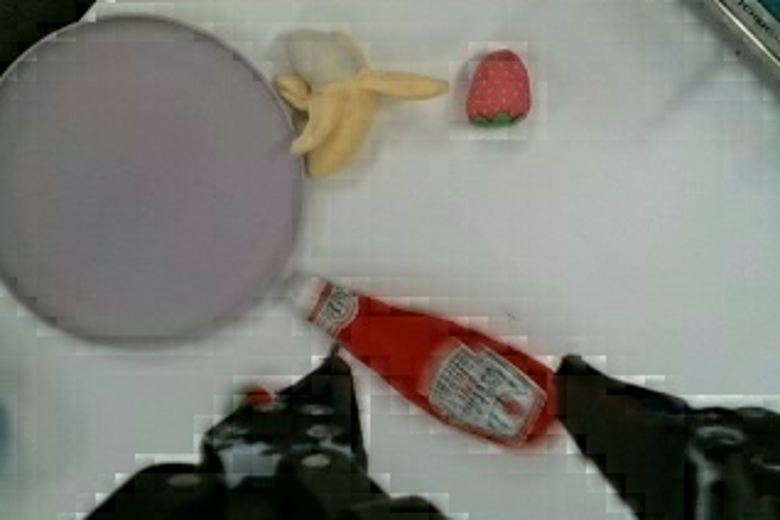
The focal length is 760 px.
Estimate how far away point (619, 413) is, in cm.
15.1
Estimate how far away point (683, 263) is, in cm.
60.2
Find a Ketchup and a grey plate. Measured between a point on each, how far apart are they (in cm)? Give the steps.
Ketchup: at (432, 374), depth ~ 56.0 cm
Grey plate: at (136, 175), depth ~ 56.7 cm
Difference in the image plane ~ 26.5 cm
Depth difference = 56.7 - 56.0 = 0.7 cm
Total distance = sqrt(difference in the image plane**2 + depth difference**2) = sqrt(26.5**2 + 0.7**2) = 26.5 cm
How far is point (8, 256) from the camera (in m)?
0.558
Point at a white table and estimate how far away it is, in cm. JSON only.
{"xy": [641, 246], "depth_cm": 60.0}
